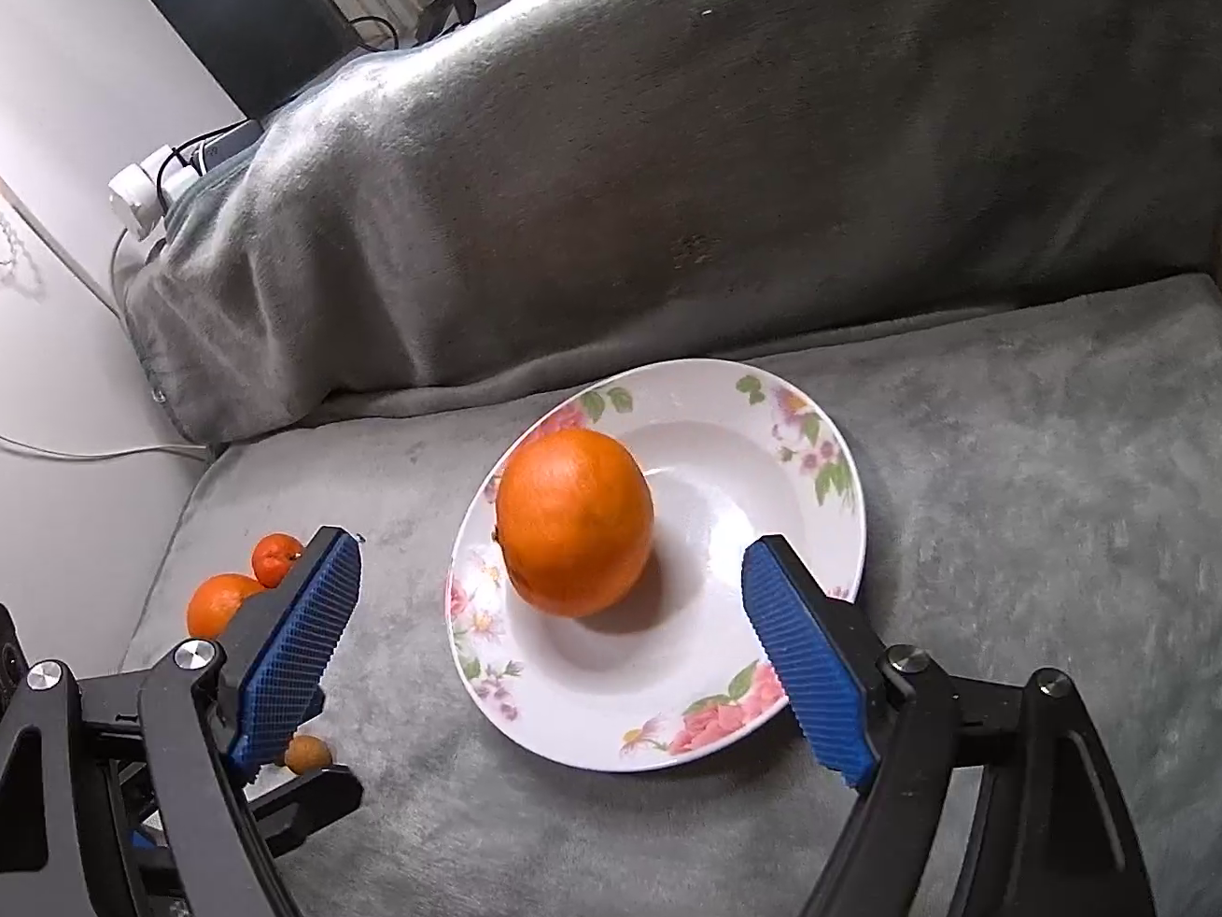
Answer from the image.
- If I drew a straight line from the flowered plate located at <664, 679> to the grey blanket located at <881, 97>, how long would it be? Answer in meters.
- 0.236 meters
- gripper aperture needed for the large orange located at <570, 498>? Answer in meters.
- 0.057 meters
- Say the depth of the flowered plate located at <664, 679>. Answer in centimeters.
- 19.5 centimeters
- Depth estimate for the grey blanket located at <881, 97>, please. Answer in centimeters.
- 17.0 centimeters
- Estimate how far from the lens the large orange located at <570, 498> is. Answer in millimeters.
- 195 millimeters
